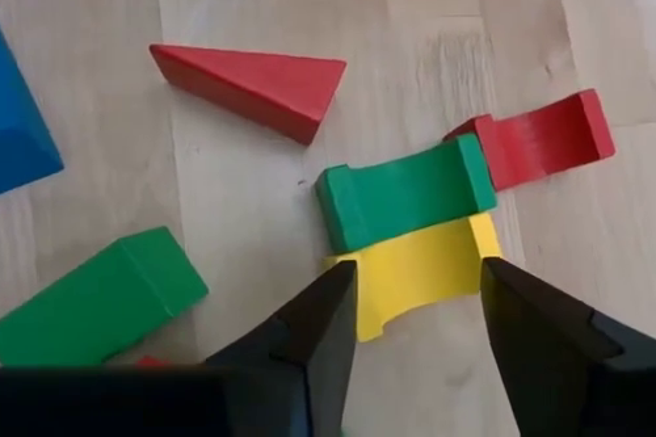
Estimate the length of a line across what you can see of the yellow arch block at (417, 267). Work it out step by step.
True size ≈ 2.8 cm
Edges: (407, 233), (429, 305)
Size in pixels = √((429 - 407)² + (305 - 233)²) = 75 px
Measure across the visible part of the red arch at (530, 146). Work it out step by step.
True size ≈ 3.0 cm
Edges: (521, 115), (541, 179)
Size in pixels = √((541 - 521)² + (179 - 115)²) = 67 px
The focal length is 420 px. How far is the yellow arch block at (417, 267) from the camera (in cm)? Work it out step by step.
Depth = focal length · true size / size in pixels = 420 · 2.8 / 75 = 15.7 cm
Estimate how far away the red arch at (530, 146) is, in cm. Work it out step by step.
Depth = focal length · true size / size in pixels = 420 · 3.0 / 67 = 18.8 cm
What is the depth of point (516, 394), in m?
0.082
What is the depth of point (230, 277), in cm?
15.7
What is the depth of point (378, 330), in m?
0.145
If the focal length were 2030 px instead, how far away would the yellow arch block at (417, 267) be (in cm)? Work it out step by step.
Depth = focal length · true size / size in pixels = 2030 · 2.8 / 75 = 75.8 cm
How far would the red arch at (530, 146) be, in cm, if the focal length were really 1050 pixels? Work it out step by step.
Depth = focal length · true size / size in pixels = 1050 · 3.0 / 67 = 47.0 cm
